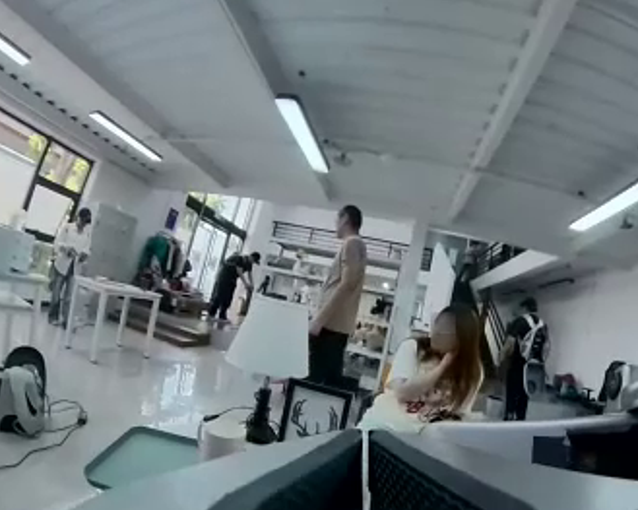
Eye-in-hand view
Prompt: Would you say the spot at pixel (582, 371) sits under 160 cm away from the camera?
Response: no

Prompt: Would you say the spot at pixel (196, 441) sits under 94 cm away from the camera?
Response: yes

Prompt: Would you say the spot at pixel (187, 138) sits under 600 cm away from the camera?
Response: yes

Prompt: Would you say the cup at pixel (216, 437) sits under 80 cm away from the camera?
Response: yes

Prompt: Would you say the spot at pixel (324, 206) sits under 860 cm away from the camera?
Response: yes

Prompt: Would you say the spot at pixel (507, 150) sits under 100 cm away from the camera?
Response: no

